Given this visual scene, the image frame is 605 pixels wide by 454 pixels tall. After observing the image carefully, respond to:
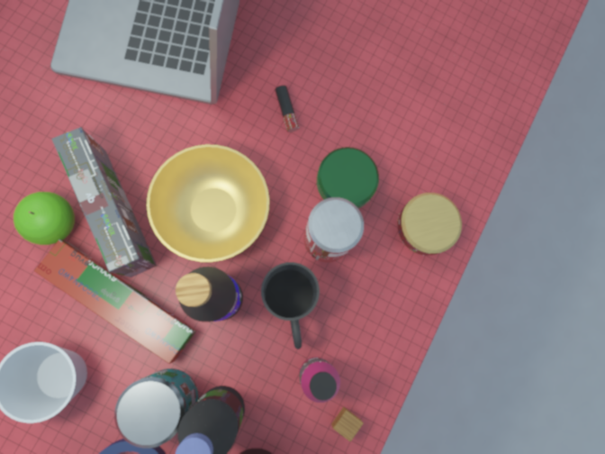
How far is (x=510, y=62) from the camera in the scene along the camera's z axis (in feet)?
2.60

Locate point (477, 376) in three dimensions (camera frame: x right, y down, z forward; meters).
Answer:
(0.448, 0.384, 1.319)

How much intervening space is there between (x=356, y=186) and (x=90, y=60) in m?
0.41

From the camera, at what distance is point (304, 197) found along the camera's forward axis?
2.433 feet

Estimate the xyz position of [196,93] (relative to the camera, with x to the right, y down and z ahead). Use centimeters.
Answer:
(-14.7, -18.7, 74.8)

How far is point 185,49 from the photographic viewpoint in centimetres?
75.7

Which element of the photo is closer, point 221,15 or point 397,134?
point 221,15

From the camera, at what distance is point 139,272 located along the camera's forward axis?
2.308 ft

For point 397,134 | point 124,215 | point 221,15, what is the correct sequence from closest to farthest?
point 221,15, point 124,215, point 397,134

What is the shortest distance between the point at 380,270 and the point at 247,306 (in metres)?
0.19

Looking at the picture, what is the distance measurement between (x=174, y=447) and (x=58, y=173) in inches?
15.46

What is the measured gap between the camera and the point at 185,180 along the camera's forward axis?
723mm

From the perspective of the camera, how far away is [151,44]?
756 mm

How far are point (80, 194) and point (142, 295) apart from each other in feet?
0.49

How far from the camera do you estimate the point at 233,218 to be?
0.73m

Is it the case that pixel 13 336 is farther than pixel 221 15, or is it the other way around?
pixel 13 336

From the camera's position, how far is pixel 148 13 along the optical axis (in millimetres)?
764

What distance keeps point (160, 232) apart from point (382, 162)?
1.051ft

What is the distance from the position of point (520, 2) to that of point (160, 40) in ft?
1.82

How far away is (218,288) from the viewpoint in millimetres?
543

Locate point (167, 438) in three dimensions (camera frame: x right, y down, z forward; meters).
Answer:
(-0.145, 0.228, 0.580)

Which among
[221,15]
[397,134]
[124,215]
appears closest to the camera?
[221,15]

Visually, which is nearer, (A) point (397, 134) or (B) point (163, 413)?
(B) point (163, 413)
